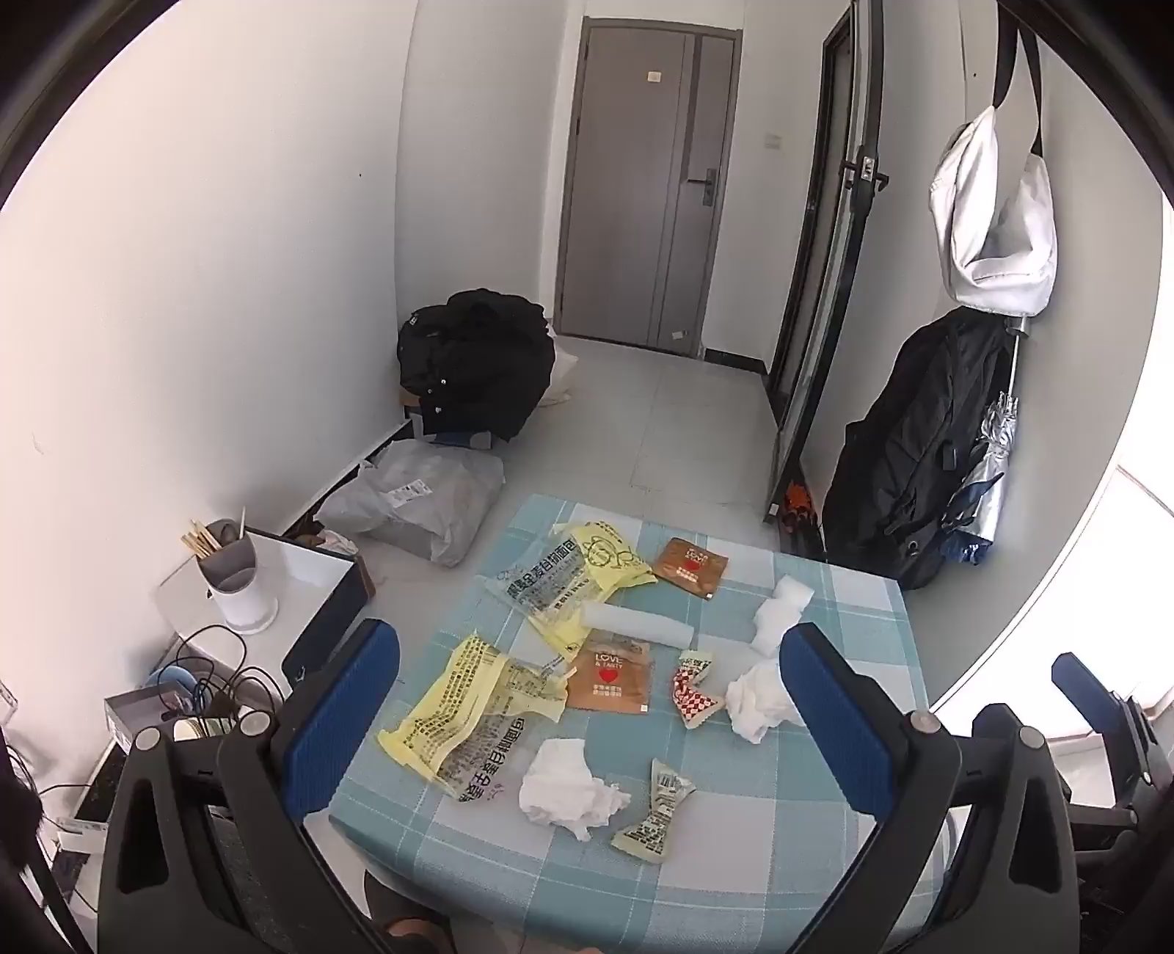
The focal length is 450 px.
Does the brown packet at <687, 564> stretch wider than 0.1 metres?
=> no
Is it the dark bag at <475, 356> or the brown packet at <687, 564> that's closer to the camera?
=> The brown packet is in front.
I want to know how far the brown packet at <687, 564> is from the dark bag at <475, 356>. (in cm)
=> approx 83.9 centimetres
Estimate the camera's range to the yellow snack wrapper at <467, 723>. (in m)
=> Depth: 0.267 metres.
